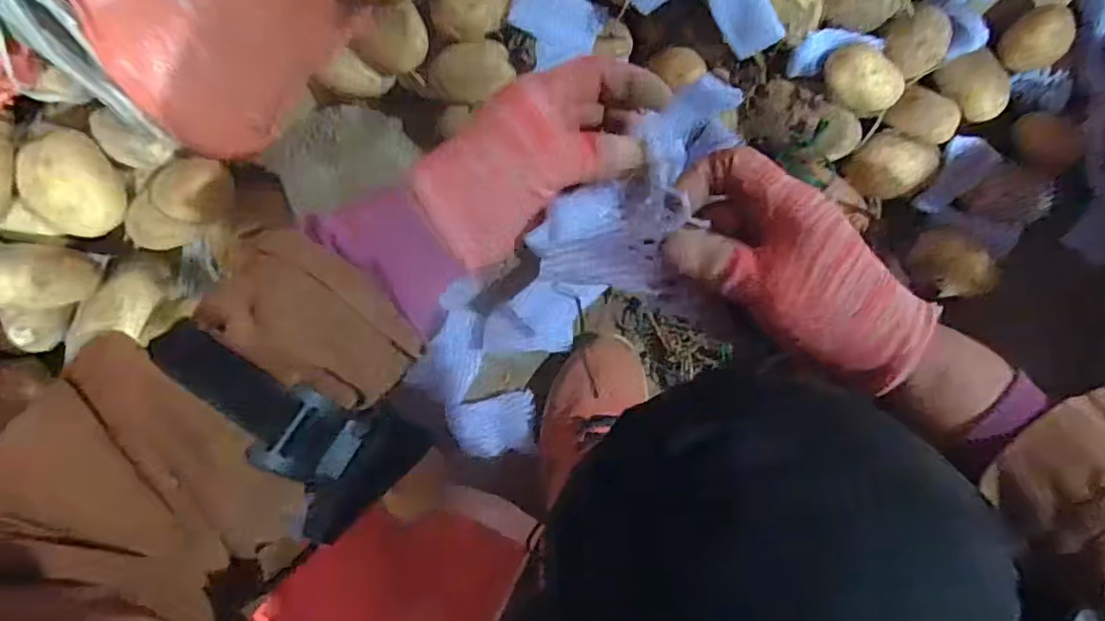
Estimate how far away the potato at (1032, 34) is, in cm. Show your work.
Edges: (1003, 65), (1073, 13)
Real size ≈ 8.4 cm
Apparent size = √((1073 - 1003)² + (65 - 13)²) = 87 px
Focal length ≈ 640 px
Distance from the camera = focal length · real size / apparent size = 640 · 8.4 / 87 = 61.8 cm
